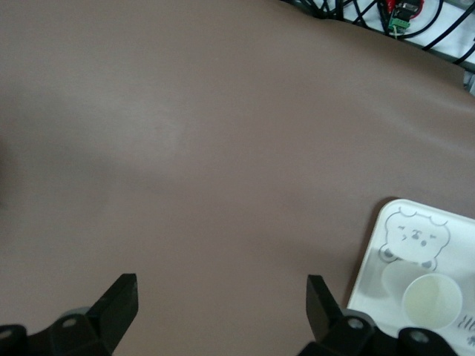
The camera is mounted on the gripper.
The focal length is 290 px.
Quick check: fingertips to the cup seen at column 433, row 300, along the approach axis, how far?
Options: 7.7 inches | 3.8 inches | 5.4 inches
7.7 inches
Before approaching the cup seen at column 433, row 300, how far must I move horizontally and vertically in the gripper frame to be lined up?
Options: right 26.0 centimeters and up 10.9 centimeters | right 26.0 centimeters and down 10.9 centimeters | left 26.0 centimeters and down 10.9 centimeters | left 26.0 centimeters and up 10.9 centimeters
right 26.0 centimeters and down 10.9 centimeters
